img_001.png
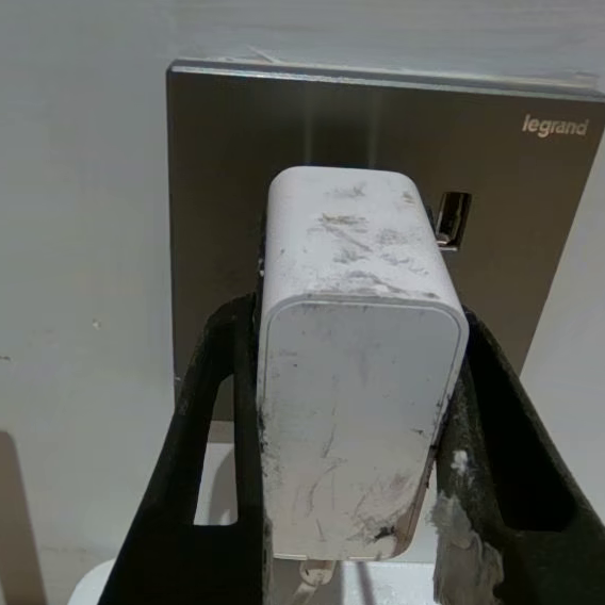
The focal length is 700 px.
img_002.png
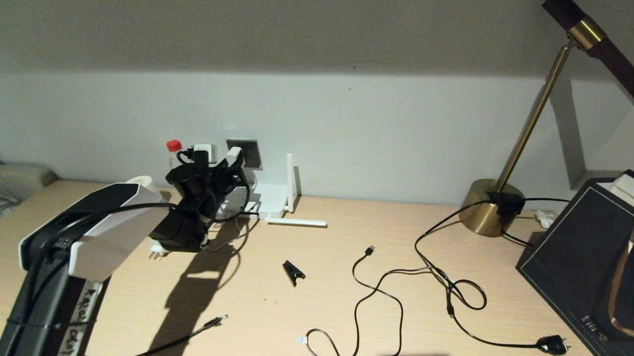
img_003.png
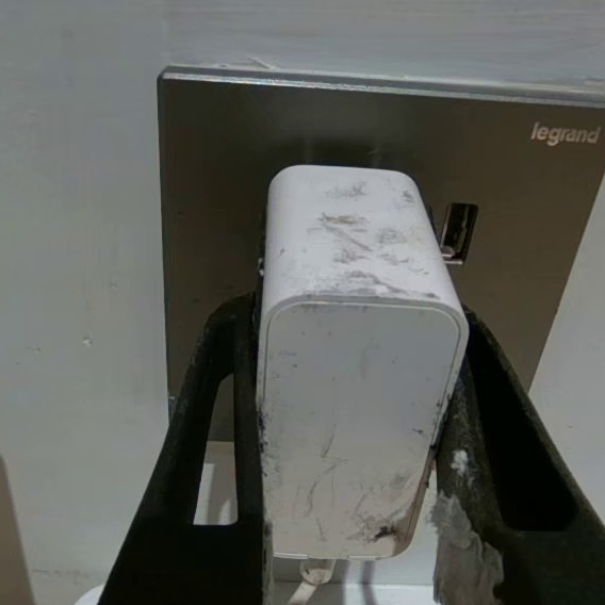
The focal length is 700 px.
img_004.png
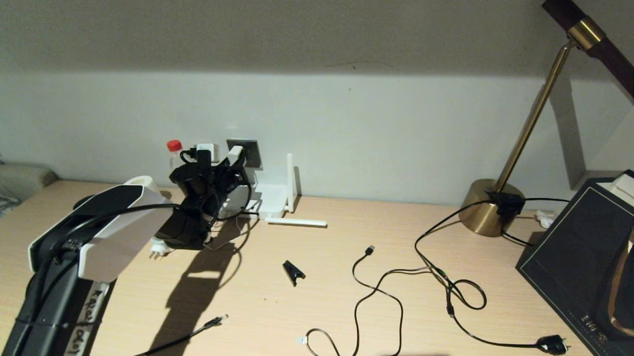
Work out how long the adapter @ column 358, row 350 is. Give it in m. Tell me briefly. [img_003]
The physical length of the adapter @ column 358, row 350 comes to roughly 0.071 metres.
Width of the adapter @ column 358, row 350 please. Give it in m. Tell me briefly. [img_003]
Side to side, the width of the adapter @ column 358, row 350 is about 0.030 metres.
